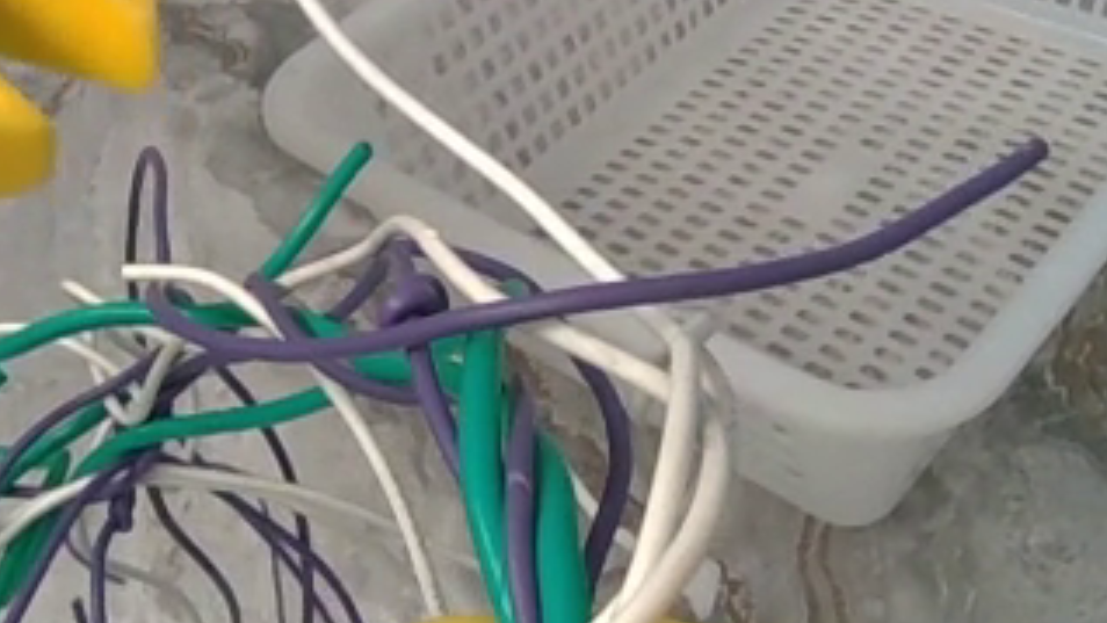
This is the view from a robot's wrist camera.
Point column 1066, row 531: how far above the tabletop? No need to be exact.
It's 0 cm up.

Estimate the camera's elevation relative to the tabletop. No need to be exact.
The camera is at 36 cm.

